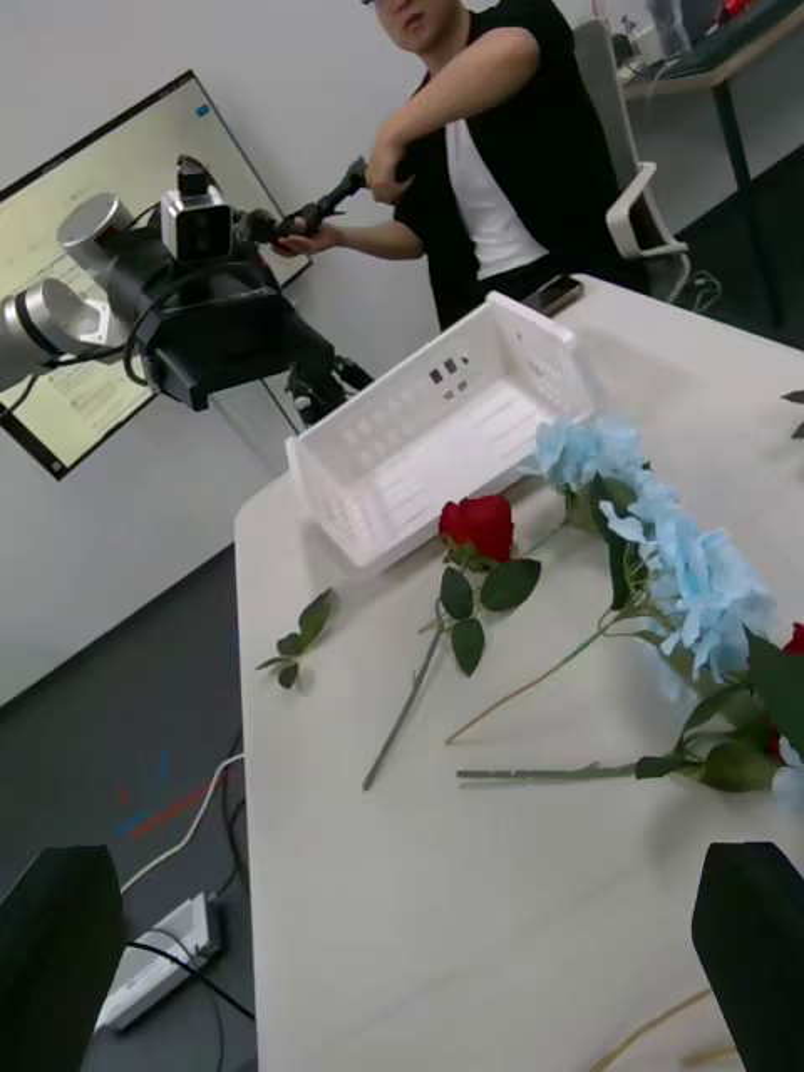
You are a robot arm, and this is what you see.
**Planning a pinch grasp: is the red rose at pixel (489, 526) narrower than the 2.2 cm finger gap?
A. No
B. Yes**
A. No

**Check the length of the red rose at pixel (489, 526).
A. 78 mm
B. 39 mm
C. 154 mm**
A. 78 mm

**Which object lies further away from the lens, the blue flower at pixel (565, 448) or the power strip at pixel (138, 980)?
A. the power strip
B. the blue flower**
A. the power strip

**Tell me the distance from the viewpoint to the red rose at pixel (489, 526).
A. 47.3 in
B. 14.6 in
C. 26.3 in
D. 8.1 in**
C. 26.3 in

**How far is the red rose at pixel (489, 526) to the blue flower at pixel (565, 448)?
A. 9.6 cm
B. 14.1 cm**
B. 14.1 cm

